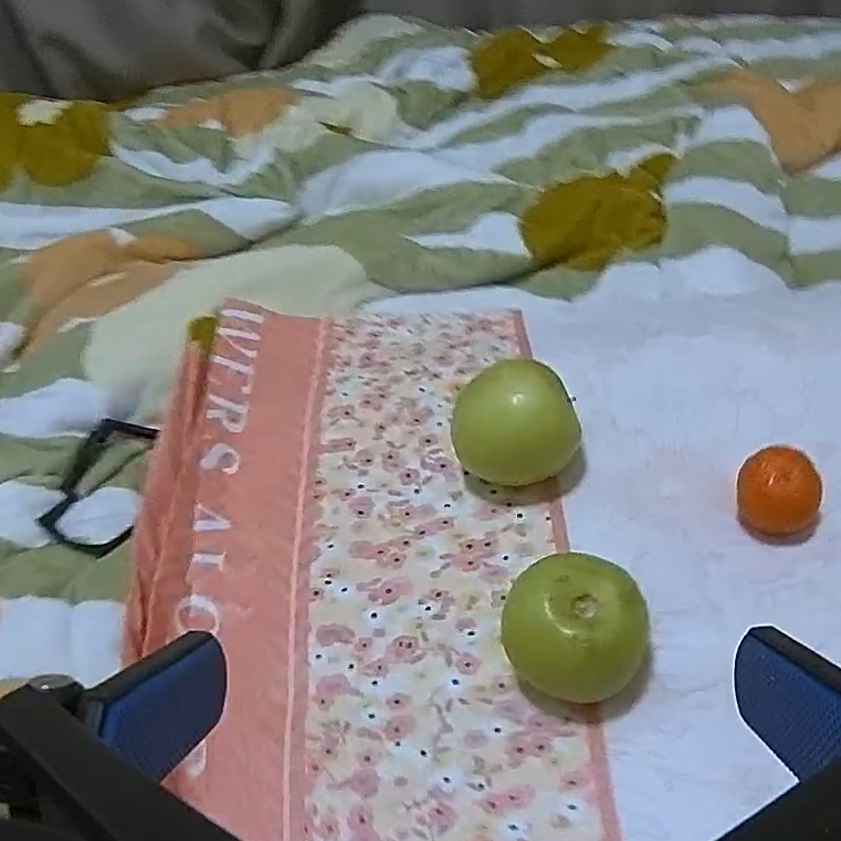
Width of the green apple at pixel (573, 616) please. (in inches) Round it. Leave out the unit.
2
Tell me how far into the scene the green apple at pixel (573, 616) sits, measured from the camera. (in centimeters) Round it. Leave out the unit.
27
